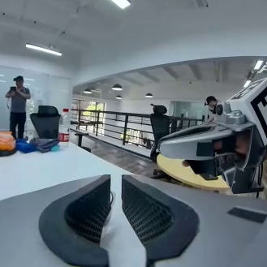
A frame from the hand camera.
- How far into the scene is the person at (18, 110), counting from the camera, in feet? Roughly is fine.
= 7
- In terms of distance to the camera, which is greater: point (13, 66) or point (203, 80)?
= point (203, 80)
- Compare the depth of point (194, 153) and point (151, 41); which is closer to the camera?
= point (194, 153)
